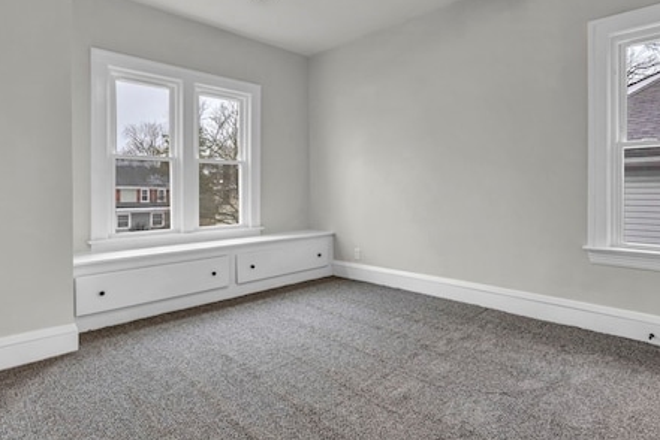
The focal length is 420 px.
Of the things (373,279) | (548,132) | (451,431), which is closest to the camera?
(451,431)

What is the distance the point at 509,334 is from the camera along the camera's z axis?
2942mm

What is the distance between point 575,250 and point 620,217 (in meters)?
0.38

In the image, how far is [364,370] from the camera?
2.46 m

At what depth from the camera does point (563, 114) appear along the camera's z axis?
2.98 m

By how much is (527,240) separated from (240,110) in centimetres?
319

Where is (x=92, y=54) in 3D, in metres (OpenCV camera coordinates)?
(-1.92, -1.35, 3.48)

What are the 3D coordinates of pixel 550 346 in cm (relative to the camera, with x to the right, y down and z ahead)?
(142, 80, 271)

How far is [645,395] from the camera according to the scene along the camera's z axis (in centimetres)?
207

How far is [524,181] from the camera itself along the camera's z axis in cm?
325

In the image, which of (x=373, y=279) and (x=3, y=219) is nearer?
(x=3, y=219)

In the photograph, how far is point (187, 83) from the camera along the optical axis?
13.4 ft

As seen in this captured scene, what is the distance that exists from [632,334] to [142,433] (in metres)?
2.91

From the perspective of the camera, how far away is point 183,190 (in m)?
4.16

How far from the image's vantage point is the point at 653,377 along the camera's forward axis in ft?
7.35

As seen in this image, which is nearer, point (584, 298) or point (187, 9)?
point (584, 298)

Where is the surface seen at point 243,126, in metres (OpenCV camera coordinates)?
(-0.94, -1.04, 4.66)

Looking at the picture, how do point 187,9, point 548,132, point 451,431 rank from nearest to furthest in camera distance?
point 451,431 < point 548,132 < point 187,9

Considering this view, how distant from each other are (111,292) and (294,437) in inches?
82.2

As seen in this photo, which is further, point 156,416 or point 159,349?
point 159,349

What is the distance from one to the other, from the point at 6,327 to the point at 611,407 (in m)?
3.27

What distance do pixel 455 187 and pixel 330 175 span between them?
1.68m

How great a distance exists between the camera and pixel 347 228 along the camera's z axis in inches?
189
